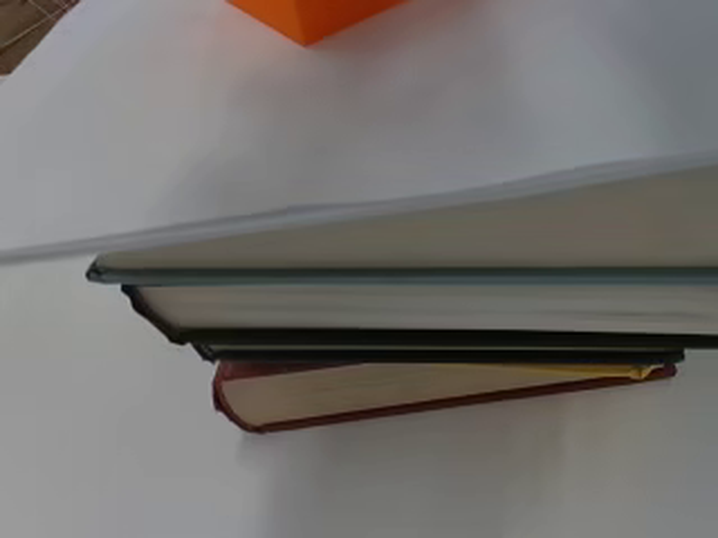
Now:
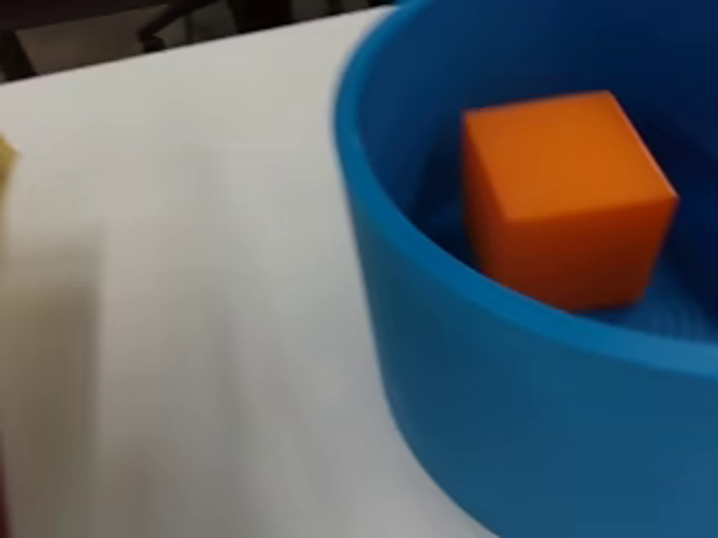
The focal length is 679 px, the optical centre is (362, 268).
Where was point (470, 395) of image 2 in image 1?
out of view
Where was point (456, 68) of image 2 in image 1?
out of view
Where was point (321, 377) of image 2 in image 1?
out of view
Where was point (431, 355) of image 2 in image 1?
out of view
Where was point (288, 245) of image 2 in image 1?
out of view
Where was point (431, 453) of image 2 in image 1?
out of view
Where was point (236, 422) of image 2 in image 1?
out of view
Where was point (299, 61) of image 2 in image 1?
out of view
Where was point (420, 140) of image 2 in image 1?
out of view
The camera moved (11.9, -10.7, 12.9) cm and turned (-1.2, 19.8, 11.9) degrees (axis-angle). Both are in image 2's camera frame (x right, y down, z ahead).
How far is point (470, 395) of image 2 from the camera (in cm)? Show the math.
In image 1: out of view, so can't triangulate
Depth ~ 16.2 cm
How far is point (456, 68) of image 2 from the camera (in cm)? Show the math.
In image 1: out of view, so can't triangulate
Depth ~ 22.4 cm
